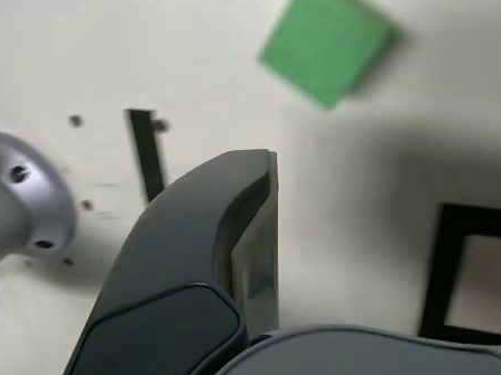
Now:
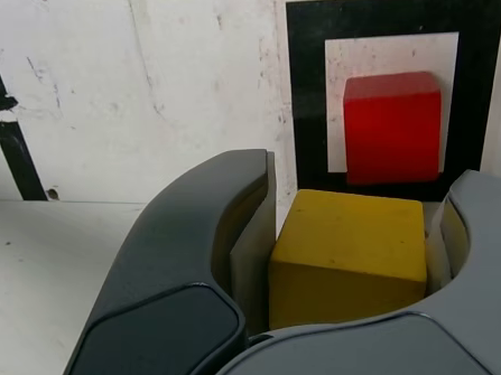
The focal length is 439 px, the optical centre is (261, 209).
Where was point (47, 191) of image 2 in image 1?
hidden
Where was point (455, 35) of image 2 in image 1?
out of view
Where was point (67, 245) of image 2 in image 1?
hidden
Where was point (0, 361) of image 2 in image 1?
out of view
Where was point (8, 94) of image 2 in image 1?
hidden
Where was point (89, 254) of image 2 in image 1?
hidden
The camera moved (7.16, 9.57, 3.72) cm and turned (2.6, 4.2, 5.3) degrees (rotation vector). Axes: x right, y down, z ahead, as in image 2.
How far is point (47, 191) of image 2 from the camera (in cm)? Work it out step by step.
Match in image 1: hidden, so can't triangulate
Depth ≈ 29.1 cm
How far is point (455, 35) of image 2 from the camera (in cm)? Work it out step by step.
Match in image 1: out of view, so can't triangulate
Depth ≈ 20.0 cm
